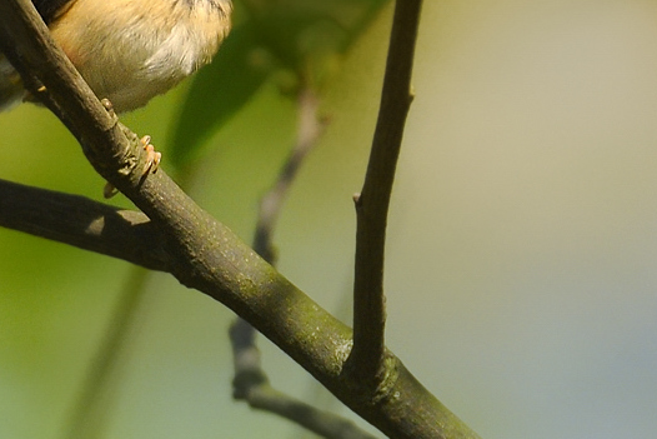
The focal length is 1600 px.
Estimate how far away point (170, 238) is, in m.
0.329
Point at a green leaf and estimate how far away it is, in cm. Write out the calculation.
Location: (220, 91)
Opposite edges: (174, 158), (256, 33)
Size in the image = sqrt((256 - 174)^2 + (158 - 33)^2) = 149 px
Physical size ≈ 3.4 cm
Depth = focal length * physical size / size in the image = 1600 * 3.4 / 149 = 36.5 cm
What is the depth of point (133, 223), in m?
0.341
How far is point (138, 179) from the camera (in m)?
0.322
